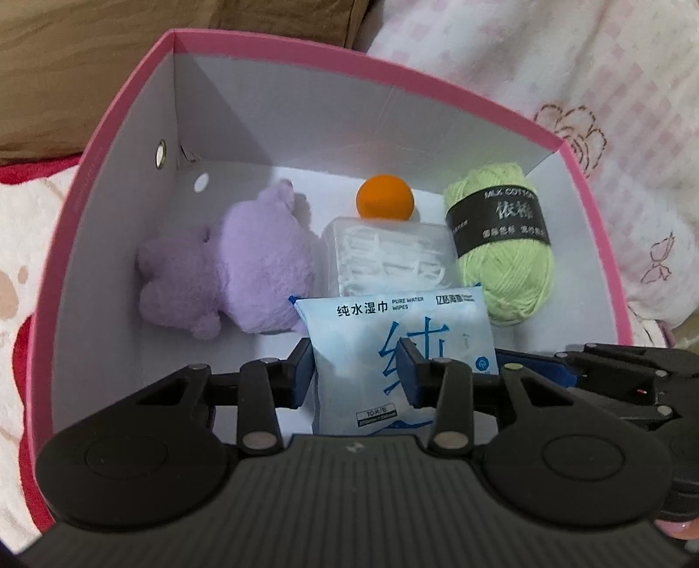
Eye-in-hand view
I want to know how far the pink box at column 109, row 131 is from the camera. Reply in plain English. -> The distance between the lens and the pink box at column 109, row 131 is 0.093 m.
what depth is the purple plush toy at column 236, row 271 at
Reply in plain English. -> The purple plush toy at column 236, row 271 lies at roughly 0.159 m from the camera.
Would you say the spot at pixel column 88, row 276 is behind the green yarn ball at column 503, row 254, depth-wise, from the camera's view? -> No.
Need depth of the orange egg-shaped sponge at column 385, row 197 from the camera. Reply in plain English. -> From where the picture was taken, the orange egg-shaped sponge at column 385, row 197 is about 0.208 m away.
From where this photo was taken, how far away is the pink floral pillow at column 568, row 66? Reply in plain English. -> The depth of the pink floral pillow at column 568, row 66 is 0.176 m.
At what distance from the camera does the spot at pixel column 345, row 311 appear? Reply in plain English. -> The distance between the lens and the spot at pixel column 345, row 311 is 0.149 m.
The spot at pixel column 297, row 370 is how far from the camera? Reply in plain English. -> The camera is separated from the spot at pixel column 297, row 370 by 0.106 m.
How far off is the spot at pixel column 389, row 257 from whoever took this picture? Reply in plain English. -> The spot at pixel column 389, row 257 appears at a camera distance of 0.202 m.
